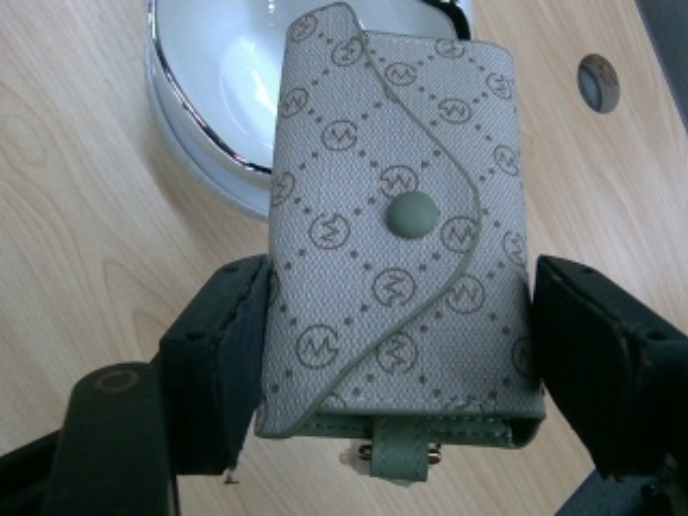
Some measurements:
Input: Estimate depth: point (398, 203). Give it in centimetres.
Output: 8.7 cm or so.
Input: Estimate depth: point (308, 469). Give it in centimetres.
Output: 25.7 cm or so.
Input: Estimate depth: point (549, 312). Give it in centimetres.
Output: 8.5 cm or so.
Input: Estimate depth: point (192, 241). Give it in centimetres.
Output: 24.4 cm or so.
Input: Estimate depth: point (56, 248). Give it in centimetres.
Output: 22.1 cm or so.
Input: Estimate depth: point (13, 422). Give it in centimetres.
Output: 21.0 cm or so.
